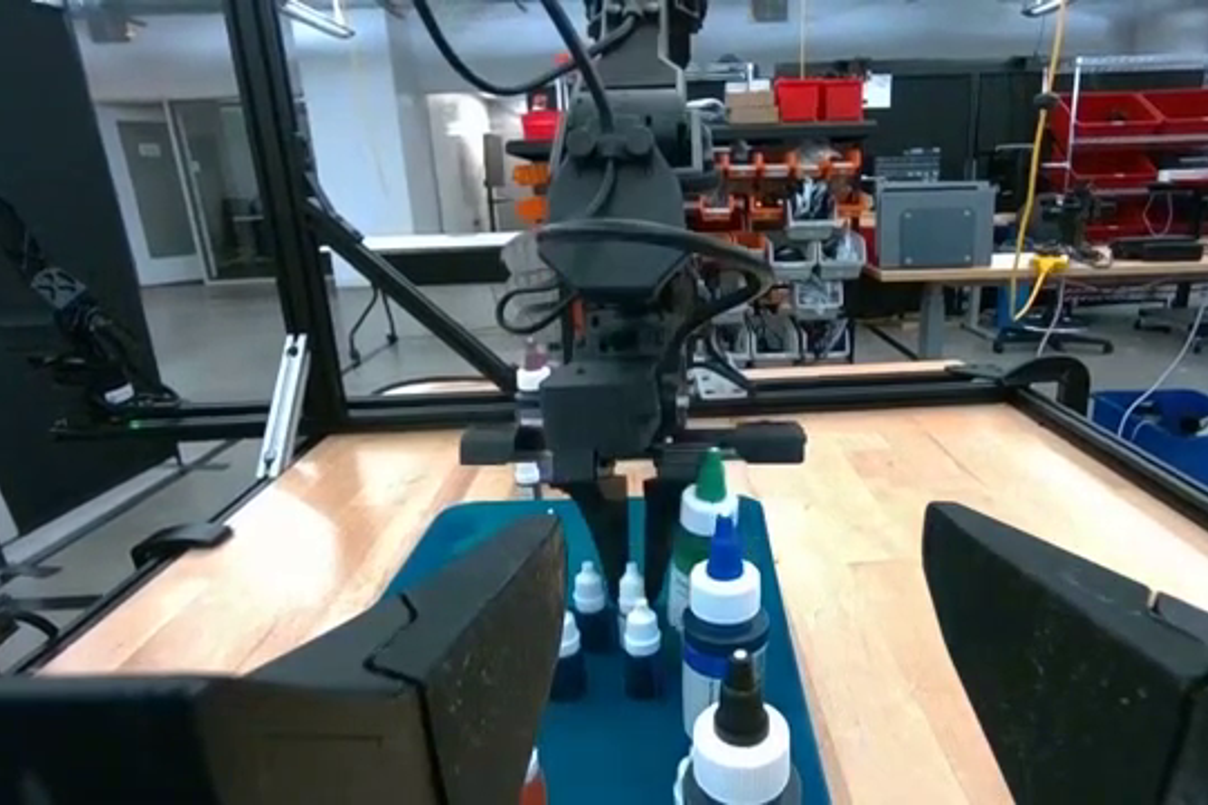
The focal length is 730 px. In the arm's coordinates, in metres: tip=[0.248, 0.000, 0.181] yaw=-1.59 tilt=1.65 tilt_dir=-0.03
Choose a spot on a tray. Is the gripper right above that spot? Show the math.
Tray: pixel (614, 741)
Spot straight below the gripper: below the image
Offset right in the image ≈ -0.048 m
Offset up in the image ≈ 0.179 m
Image right, in the arm's axes = (cos(yaw), sin(yaw)) = (cos(-1.59), sin(-1.59)) = (-0.019, -1.000)
Image up, in the arm's axes = (-sin(yaw), cos(yaw)) = (1.000, -0.019)
Move = offset right × image right + offset up × image up = -0.048 × (-0.019, -1.000) + 0.179 × (1.000, -0.019) = (0.180, 0.045) m
Goal = tip + move = (0.248, 0.000) + (0.180, 0.045) = (0.428, 0.045) m
Length of the move = √(0.180² + 0.045²) = 0.186 m
Lined up (within 0.02 m)? 0.186 ≥ 0.02, so no
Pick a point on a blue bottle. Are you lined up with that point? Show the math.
Blue bottle: pixel (728, 622)
Spot straight below the gripper: below the image
Offset right in the image ≈ 0.003 m
Offset up in the image ≈ 0.138 m
Image right, in the arm's axes = (cos(yaw), sin(yaw)) = (cos(-1.59), sin(-1.59)) = (-0.019, -1.000)
Image up, in the arm's axes = (-sin(yaw), cos(yaw)) = (1.000, -0.019)
Move = offset right × image right + offset up × image up = 0.003 × (-0.019, -1.000) + 0.138 × (1.000, -0.019) = (0.138, -0.006) m
Goal = tip + move = (0.248, 0.000) + (0.138, -0.006) = (0.386, -0.006) m
Length of the move = √(0.138² + (-0.006)²) = 0.138 m
Lined up (within 0.02 m)? 0.138 ≥ 0.02, so no
